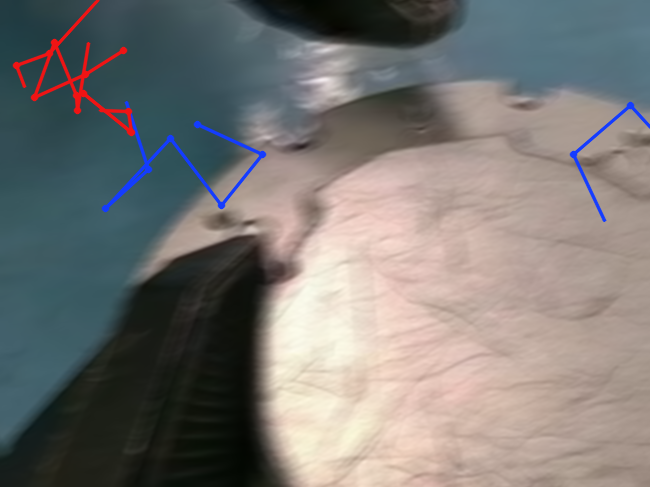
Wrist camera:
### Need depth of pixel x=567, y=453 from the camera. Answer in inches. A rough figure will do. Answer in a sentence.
The camera is separated from pixel x=567, y=453 by 3 inches.

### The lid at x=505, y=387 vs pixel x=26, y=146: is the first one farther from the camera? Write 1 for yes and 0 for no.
0

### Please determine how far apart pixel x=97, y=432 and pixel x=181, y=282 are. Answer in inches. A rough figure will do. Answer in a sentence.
The real-world distance between pixel x=97, y=432 and pixel x=181, y=282 is approximately 1 inch.

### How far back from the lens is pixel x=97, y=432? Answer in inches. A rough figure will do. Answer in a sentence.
Pixel x=97, y=432 has a depth from the camera of 3 inches.

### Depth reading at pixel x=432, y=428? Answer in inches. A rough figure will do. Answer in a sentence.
Measured from the camera, pixel x=432, y=428 is 3 inches away.

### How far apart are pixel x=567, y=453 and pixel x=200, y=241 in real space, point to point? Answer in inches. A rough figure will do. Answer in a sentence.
The actual distance between pixel x=567, y=453 and pixel x=200, y=241 is close to 2 inches.

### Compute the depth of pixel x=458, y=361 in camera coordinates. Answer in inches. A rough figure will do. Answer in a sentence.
From the lens, pixel x=458, y=361 is about 3 inches away.

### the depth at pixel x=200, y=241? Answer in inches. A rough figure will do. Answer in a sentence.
The range from the camera to pixel x=200, y=241 is 4 inches.

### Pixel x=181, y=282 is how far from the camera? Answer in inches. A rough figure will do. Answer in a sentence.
From the viewpoint of this photo, pixel x=181, y=282 is 3 inches away.

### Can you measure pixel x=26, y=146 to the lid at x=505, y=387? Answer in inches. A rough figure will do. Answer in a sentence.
distance from pixel x=26, y=146 to the lid at x=505, y=387 is roughly 5 inches

